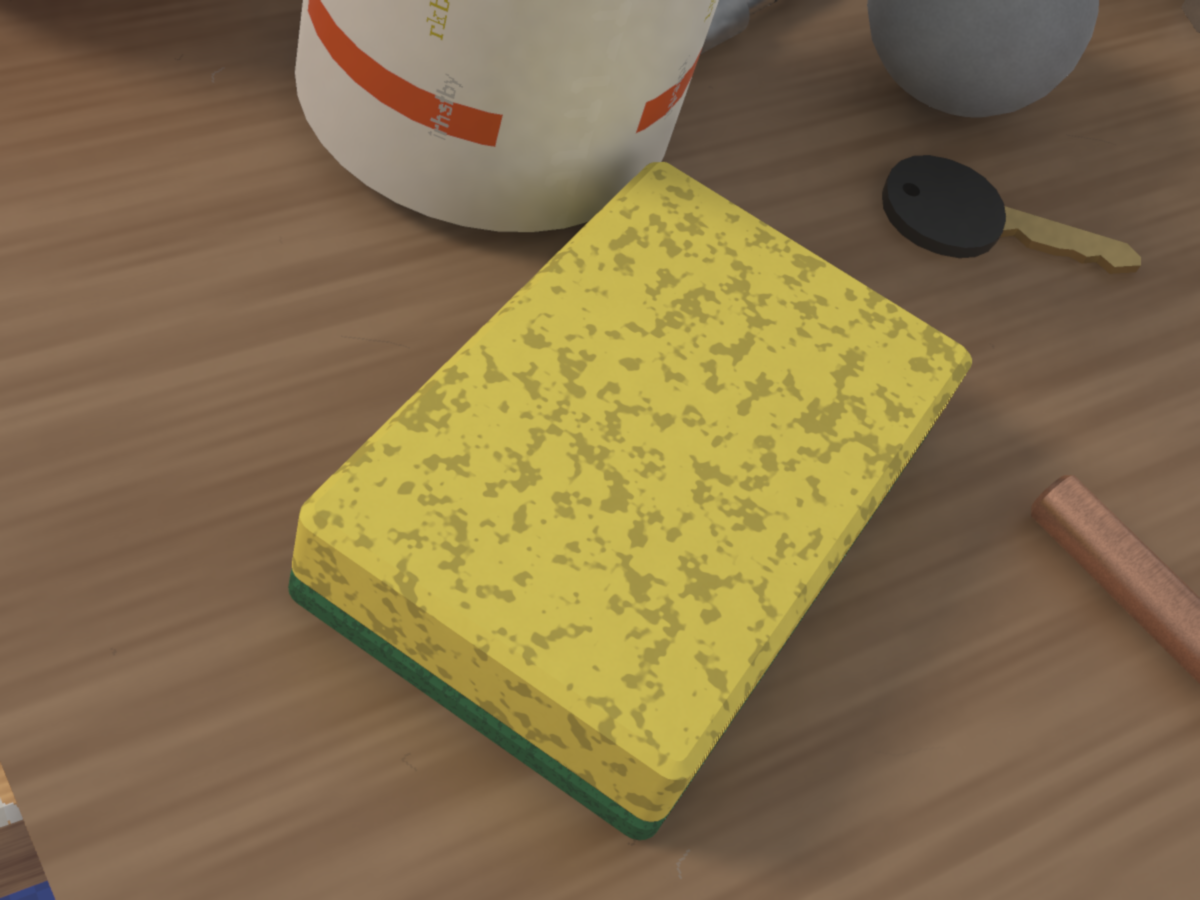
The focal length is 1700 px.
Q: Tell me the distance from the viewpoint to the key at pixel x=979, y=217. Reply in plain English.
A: The key at pixel x=979, y=217 appears at a camera distance of 36.3 centimeters.
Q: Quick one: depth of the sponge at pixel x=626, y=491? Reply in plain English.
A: Along the camera's viewing axis, the sponge at pixel x=626, y=491 is 27.1 centimeters out.
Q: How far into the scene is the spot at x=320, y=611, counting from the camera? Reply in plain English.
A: The spot at x=320, y=611 has a depth from the camera of 27.0 centimeters.
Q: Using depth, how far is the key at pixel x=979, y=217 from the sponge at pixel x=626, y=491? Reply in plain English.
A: The distance of the key at pixel x=979, y=217 from the sponge at pixel x=626, y=491 is about 13.2 centimeters.
